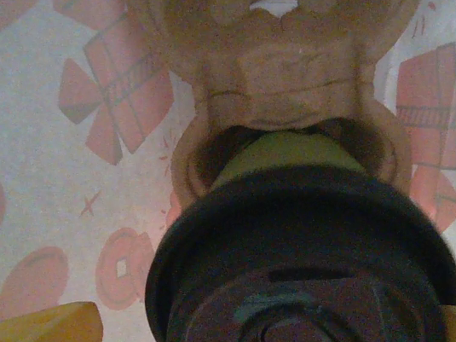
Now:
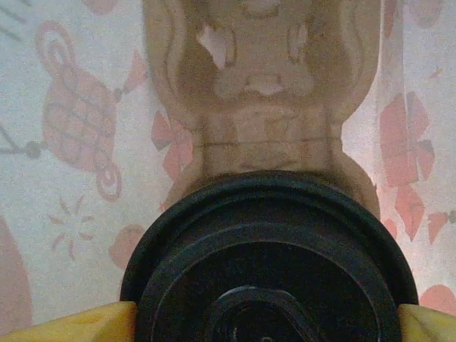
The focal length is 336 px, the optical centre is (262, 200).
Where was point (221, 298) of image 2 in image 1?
moved
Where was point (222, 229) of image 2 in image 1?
moved
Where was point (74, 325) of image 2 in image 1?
on the gripper
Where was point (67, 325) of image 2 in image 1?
on the gripper
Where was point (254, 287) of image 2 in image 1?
moved
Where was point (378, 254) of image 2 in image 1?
on the gripper
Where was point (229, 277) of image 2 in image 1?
moved
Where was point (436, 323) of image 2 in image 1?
on the gripper
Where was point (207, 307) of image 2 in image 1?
moved
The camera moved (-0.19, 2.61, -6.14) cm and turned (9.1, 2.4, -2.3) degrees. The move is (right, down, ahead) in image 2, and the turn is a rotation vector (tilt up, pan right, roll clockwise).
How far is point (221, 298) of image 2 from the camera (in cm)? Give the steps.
In image 1: it moved, so can't triangulate
Depth by eye ≈ 8.8 cm
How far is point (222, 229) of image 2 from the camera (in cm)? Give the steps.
In image 1: it moved, so can't triangulate
Depth by eye ≈ 8.5 cm
